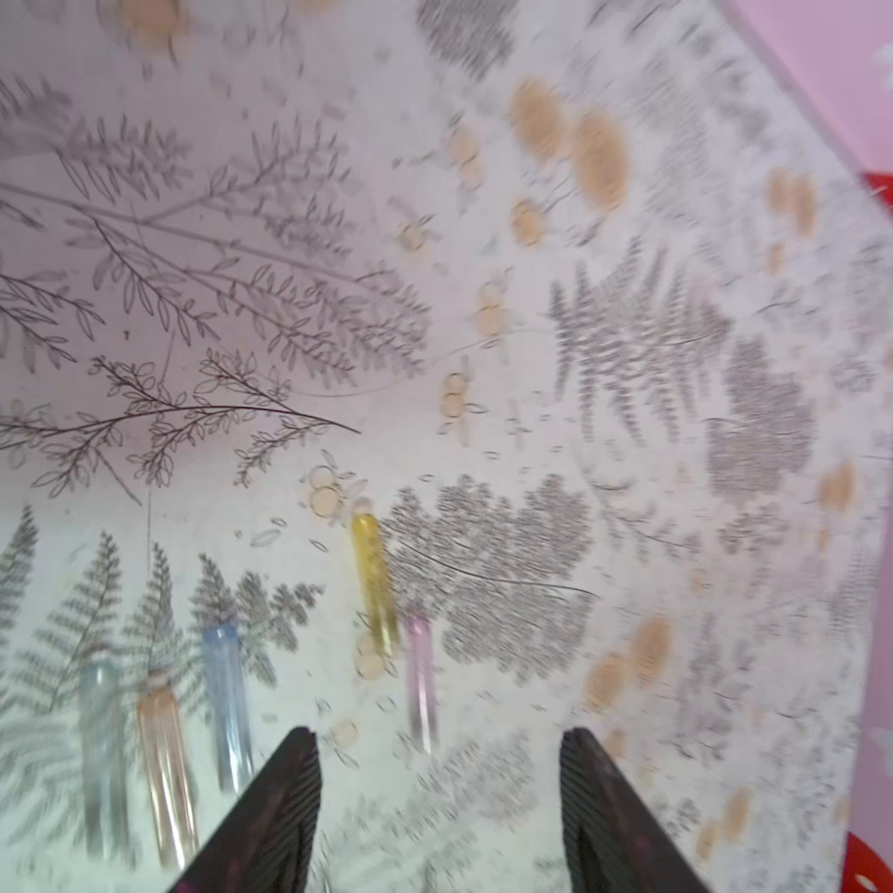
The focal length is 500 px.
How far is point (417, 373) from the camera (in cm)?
18.1
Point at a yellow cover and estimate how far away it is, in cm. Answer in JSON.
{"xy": [373, 579], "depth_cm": 17.7}
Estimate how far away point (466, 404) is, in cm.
19.4
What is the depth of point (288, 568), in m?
0.160
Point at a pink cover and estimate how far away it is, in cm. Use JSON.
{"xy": [422, 680], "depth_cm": 19.1}
